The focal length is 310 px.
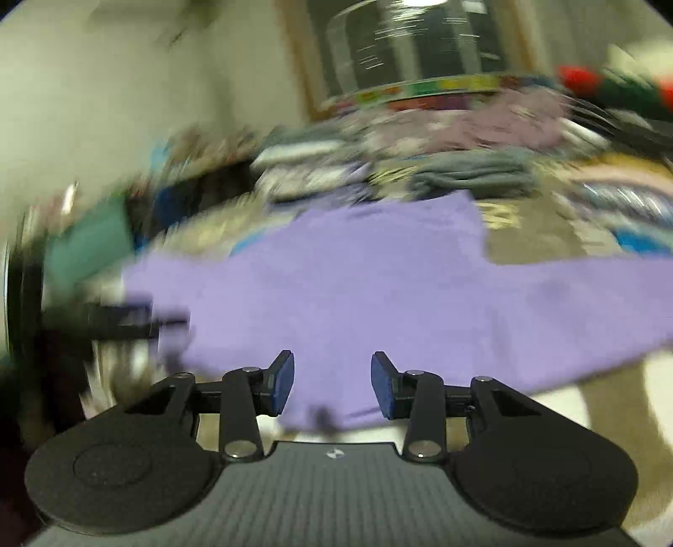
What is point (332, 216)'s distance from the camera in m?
0.505

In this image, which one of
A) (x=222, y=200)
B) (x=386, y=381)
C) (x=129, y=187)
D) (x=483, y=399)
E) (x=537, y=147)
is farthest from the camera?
(x=222, y=200)

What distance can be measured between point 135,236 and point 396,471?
155.9 cm

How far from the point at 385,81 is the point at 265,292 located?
180.9cm

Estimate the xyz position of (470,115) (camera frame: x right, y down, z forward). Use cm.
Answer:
(70.2, -86.2, 132.4)

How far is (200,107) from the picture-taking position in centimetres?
195.4

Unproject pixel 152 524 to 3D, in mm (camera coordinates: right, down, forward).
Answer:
(-28, 38, 32)

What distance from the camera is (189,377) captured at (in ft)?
0.282

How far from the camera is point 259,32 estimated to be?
1.713 metres

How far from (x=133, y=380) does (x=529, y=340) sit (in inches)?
13.71

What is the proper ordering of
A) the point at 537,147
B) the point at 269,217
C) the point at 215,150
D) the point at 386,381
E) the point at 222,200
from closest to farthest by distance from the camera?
the point at 386,381
the point at 269,217
the point at 537,147
the point at 215,150
the point at 222,200

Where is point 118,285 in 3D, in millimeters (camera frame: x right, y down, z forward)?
(-414, 3, 504)

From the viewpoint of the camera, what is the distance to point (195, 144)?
182.3 centimetres

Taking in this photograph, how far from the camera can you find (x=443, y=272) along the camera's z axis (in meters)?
0.286

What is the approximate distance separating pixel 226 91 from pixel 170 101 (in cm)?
54.4

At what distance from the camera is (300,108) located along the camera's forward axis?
1925 mm

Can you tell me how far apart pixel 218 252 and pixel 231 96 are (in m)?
2.216

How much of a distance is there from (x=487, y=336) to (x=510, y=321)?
2.6 cm

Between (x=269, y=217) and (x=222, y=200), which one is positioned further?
(x=222, y=200)

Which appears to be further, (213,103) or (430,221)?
(213,103)

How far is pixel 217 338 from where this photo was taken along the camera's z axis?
0.905ft

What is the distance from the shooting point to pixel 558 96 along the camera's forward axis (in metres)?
0.999

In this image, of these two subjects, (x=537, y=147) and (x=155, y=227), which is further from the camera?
(x=155, y=227)
